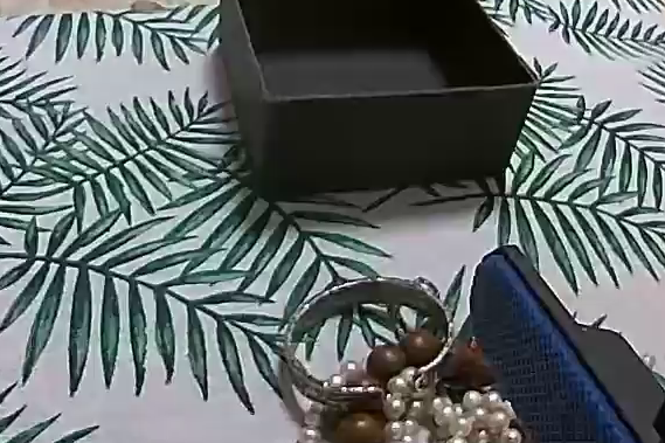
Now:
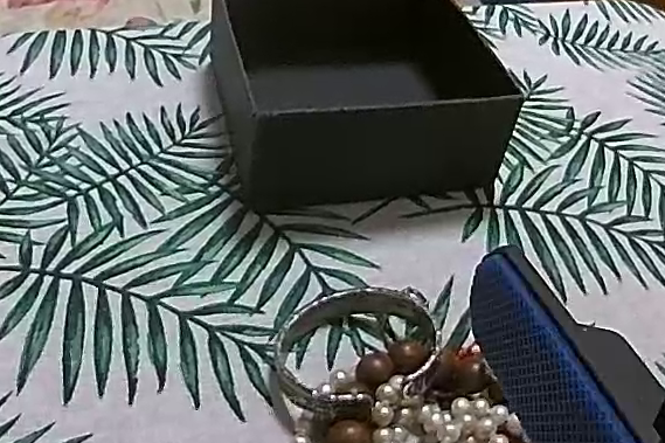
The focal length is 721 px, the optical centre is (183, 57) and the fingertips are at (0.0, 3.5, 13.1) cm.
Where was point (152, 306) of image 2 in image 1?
[160, 295]
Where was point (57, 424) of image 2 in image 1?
[63, 416]
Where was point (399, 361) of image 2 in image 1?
[410, 353]
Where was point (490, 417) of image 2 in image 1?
[502, 411]
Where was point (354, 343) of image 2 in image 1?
[365, 333]
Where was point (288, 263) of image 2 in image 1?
[297, 251]
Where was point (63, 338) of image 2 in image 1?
[69, 327]
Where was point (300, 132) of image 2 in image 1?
[312, 118]
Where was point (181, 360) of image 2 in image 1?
[189, 350]
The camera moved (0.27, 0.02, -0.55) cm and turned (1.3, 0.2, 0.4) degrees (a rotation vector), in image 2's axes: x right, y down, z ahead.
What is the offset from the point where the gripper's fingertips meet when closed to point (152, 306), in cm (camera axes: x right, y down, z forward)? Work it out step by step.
In image 1: (160, 295)
Lens distortion: small
Corrected for the turn = (160, 295) rotated by (-1.3, -0.2, -0.4) degrees = (159, 313)
Disparity in x = 159 − 152 = 7 px, too small to triangulate
Estimated depth ≈ 27.6 cm
Right of the camera ≈ -1.2 cm
Down from the camera ≈ 10.0 cm
From the fingertips = (right, down, depth) − fingertips = (-1.2, 10.0, 27.6) − (0.0, 3.5, 13.1) = (-1.2, 6.5, 14.5) cm
Between the fingers? no
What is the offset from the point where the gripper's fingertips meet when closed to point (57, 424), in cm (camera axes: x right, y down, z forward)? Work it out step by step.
In image 1: (63, 416)
Lens distortion: too large to triangulate
Estimated depth ≈ 22.8 cm
Right of the camera ≈ -4.4 cm
Down from the camera ≈ 13.0 cm
From the fingertips = (right, down, depth) − fingertips = (-4.4, 13.0, 22.8) − (0.0, 3.5, 13.1) = (-4.4, 9.5, 9.7) cm
Between the fingers? no
